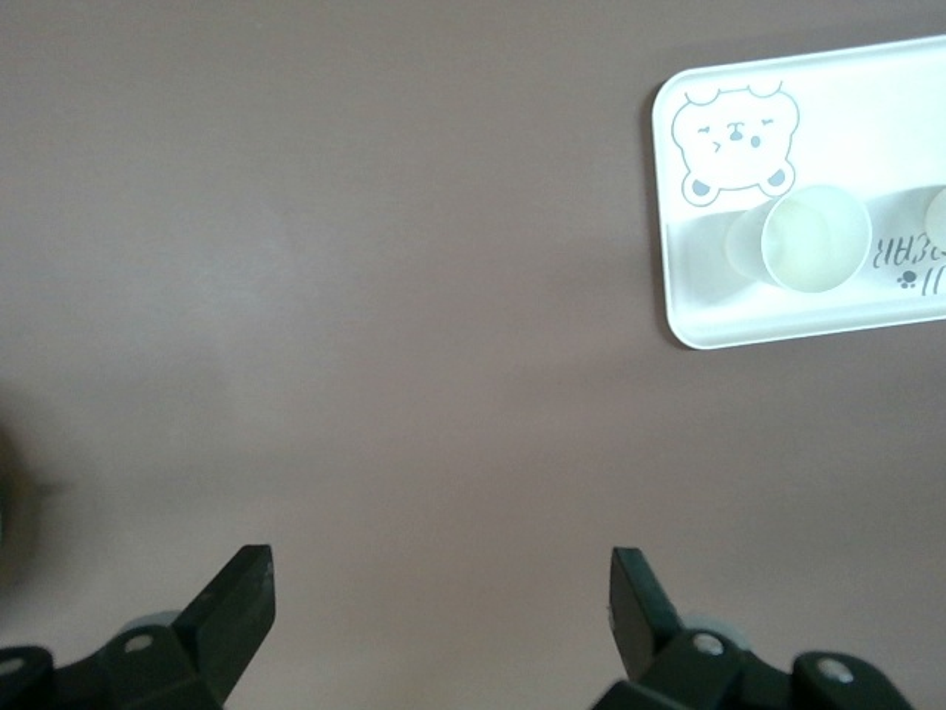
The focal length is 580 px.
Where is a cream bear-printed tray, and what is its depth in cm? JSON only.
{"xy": [852, 119], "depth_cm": 45.8}
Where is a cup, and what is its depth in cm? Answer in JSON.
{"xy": [803, 243], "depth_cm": 46.2}
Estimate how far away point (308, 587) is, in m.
0.525
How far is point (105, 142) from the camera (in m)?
0.460
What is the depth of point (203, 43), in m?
0.448
